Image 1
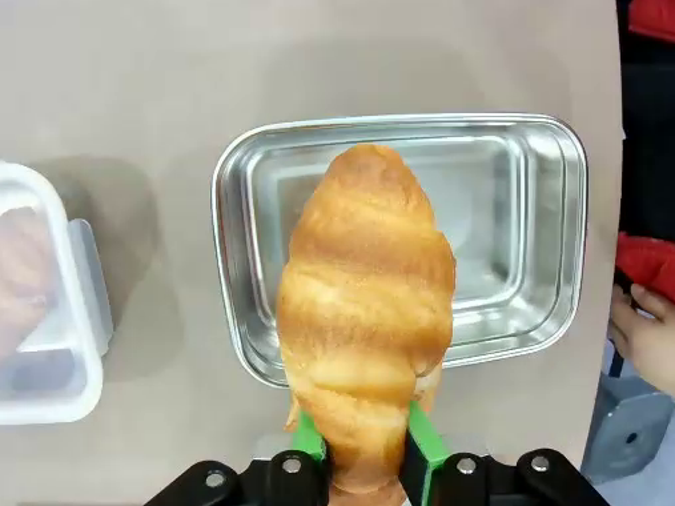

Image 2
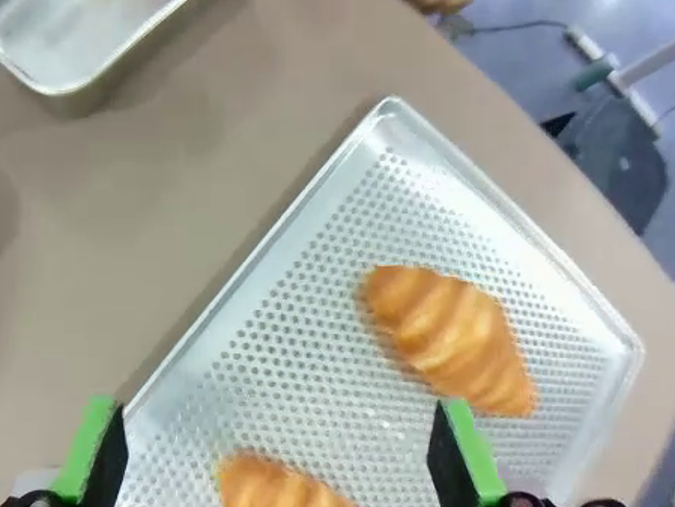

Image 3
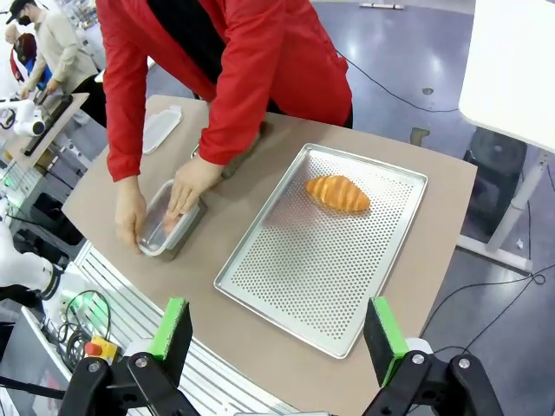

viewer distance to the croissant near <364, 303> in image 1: 0.116 meters
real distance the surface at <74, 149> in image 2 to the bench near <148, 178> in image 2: 0.052 meters
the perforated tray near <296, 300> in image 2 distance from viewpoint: 0.343 meters
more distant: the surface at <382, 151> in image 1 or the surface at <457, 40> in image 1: the surface at <457, 40> in image 1
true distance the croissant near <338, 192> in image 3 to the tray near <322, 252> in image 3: 0.123 meters
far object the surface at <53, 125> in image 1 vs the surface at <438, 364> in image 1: the surface at <53, 125> in image 1
